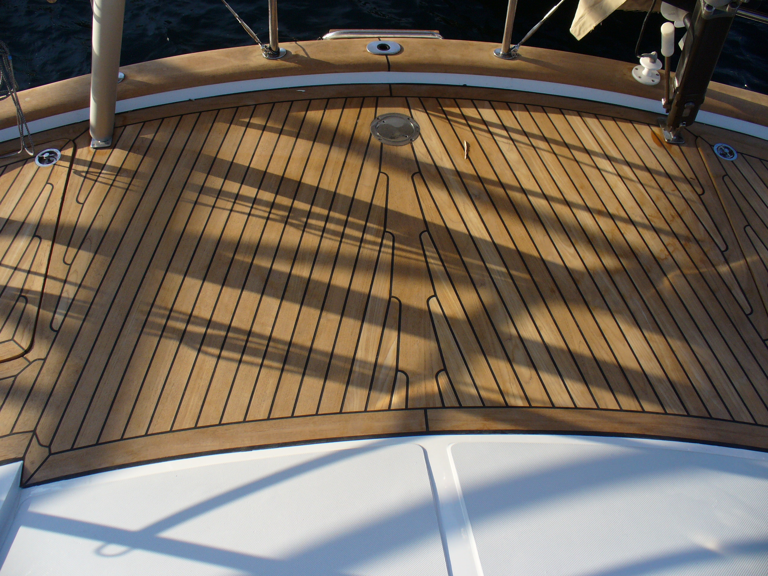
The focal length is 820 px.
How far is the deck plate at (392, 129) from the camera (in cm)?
235.4
